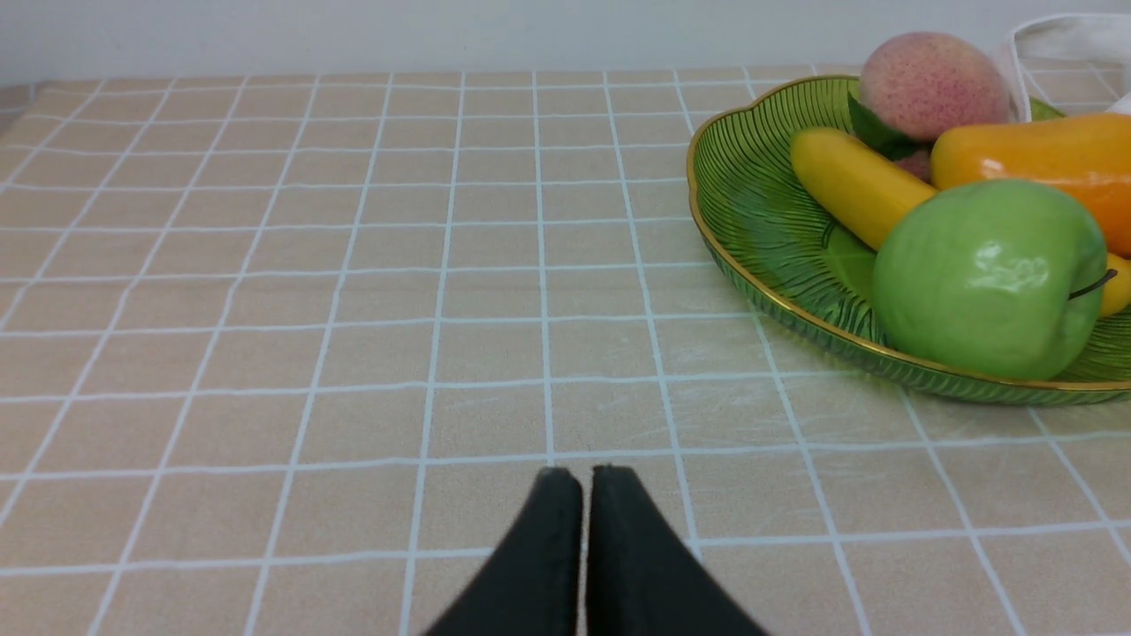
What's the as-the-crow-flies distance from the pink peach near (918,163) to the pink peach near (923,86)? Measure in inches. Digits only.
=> 1.5
